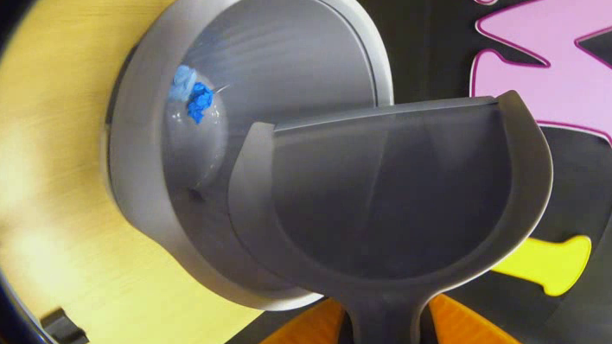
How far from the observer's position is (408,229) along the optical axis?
0.14 meters

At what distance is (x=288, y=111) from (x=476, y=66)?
0.32m

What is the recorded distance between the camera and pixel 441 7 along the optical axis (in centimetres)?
37.7

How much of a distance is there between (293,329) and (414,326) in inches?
1.94

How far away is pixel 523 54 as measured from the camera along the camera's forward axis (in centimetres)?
29.3

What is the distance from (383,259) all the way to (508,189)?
3.43 inches

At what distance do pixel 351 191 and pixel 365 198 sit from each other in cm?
1.0

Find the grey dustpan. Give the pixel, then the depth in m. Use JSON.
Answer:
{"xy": [391, 200], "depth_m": 0.156}

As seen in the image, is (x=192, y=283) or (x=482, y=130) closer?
(x=482, y=130)

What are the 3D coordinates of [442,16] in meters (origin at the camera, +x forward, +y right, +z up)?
(0.383, 0.223, 0.325)

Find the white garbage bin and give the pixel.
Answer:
[244, 53]

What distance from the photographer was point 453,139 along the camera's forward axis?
0.506ft

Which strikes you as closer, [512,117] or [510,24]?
[512,117]

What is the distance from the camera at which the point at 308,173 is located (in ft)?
0.60

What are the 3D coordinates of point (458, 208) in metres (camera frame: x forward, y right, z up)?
(0.137, 0.085, -0.024)

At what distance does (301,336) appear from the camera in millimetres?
92

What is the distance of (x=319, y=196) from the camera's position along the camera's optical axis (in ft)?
0.57

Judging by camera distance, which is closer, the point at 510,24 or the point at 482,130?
the point at 482,130

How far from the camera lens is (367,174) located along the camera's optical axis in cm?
16.9
